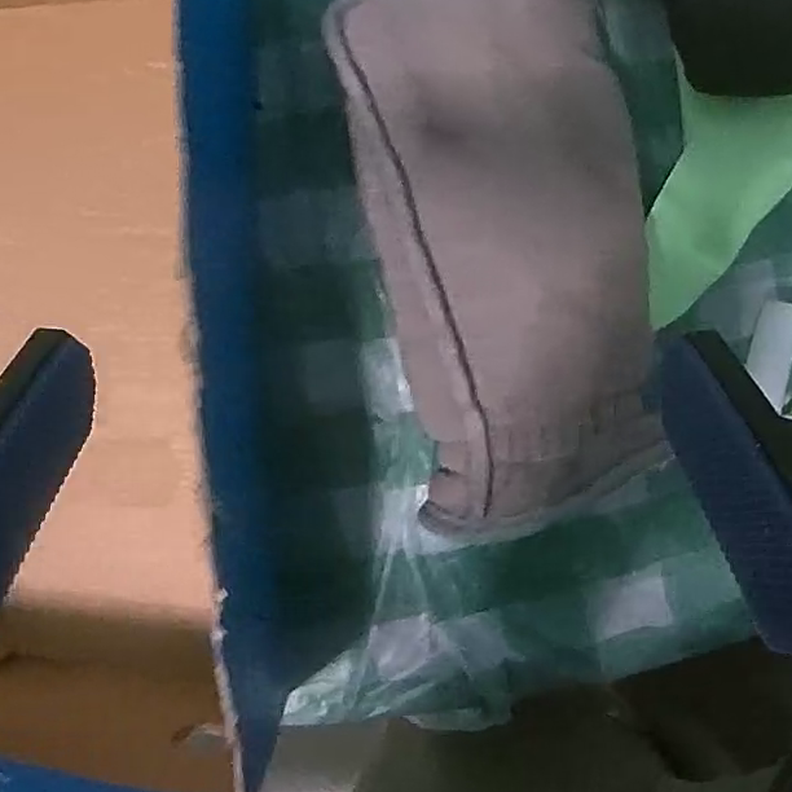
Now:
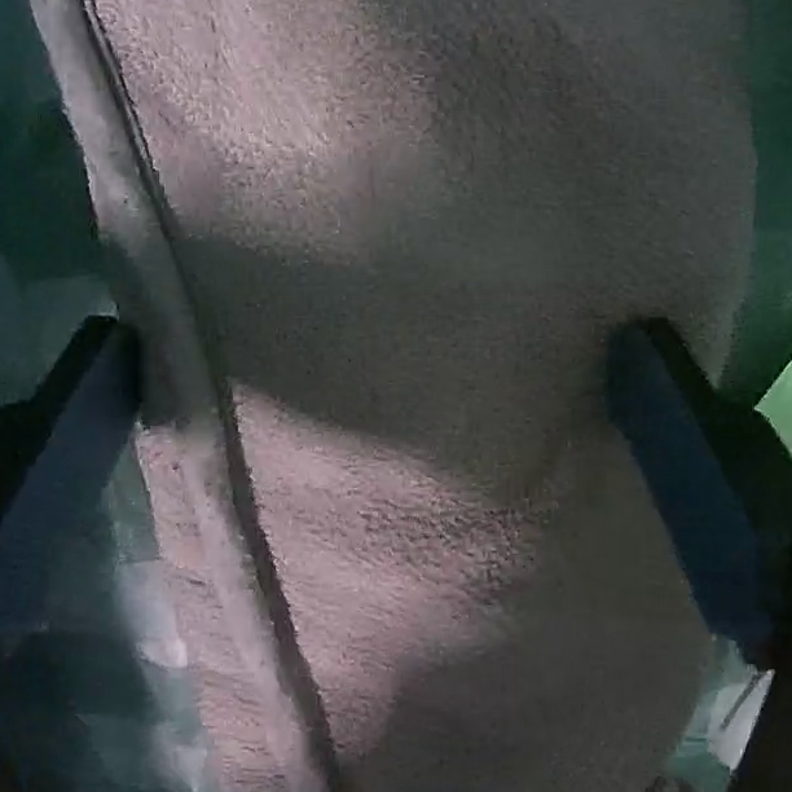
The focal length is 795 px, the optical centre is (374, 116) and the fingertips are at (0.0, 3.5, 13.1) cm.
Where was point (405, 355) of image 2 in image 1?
[490, 183]
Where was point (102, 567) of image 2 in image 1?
[356, 349]
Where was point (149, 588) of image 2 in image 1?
[380, 360]
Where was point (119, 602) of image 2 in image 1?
[362, 376]
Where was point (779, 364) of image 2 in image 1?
[668, 194]
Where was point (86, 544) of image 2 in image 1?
[350, 332]
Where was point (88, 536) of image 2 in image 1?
[351, 326]
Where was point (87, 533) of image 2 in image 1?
[350, 324]
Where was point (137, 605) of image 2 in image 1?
[373, 374]
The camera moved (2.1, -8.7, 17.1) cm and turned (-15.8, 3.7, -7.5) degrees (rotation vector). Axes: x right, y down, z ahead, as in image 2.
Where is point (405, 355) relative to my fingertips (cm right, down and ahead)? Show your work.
Match in image 1: (490, 183)
Lens distortion: small
Without the rotation = (490, 183) rotated by (15.8, -3.7, 7.5) degrees = (444, -26)
Shift in y = -26 - 355 = -381 px
Pixels from centre = -26 - 116 = -142 px
Depth = (focal length * move down - pixels from centre * move ahead) / shift = (795 * (-8.7) - (-142) * 17.1) / (-381) = (-6916.5 - (-2428.2)) / (-381) = -4488.3 / (-381) = 11.8 cm
Right of the camera ~ 0.5 cm
Down from the camera ~ 3.7 cm
Offset = (right, down, depth) - fingertips = (0.5, 3.7, 11.8) - (0.0, 3.5, 13.1) = (0.5, 0.2, -1.3) cm
Would closing now pinch that exact spot? yes
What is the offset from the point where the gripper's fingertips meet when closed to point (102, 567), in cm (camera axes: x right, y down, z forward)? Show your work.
Match in image 1: (356, 349)
Lens distortion: too large to triangulate
Depth by eye ~ 13.7 cm
Right of the camera ~ -5.6 cm
Down from the camera ~ 9.2 cm
Offset = (right, down, depth) - fingertips = (-5.6, 9.2, 13.7) - (0.0, 3.5, 13.1) = (-5.6, 5.7, 0.6) cm
Would closing now pinch that exact spot? no
